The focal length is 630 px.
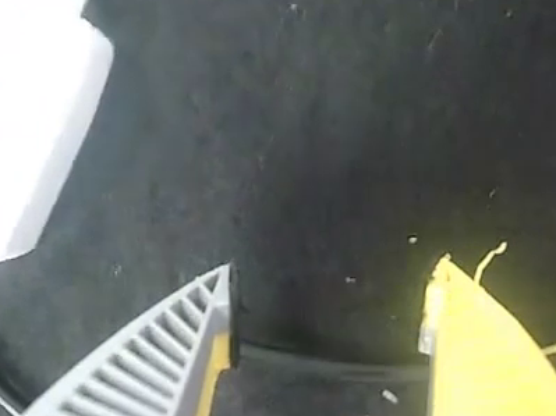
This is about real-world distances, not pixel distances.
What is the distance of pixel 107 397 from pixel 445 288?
0.200 ft

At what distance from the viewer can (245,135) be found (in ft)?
0.457

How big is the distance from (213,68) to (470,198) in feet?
0.208

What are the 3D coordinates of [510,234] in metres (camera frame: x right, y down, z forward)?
(0.052, 0.006, 0.140)

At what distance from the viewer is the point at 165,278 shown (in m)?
0.142

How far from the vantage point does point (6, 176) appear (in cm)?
11.9

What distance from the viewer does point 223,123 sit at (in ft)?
0.456

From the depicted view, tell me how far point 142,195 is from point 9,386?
0.052 meters

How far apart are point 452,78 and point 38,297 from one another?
103 mm

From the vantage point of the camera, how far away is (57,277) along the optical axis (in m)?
0.142

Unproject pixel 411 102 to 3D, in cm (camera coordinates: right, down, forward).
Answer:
(2.9, -2.3, 13.8)

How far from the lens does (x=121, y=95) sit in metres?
0.139

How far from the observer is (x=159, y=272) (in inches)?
5.59

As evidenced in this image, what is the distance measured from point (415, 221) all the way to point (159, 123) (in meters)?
0.061

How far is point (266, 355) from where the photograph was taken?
14.3cm

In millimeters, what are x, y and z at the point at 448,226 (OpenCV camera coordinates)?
(38, 4, 140)

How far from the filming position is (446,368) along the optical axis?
3.84 inches
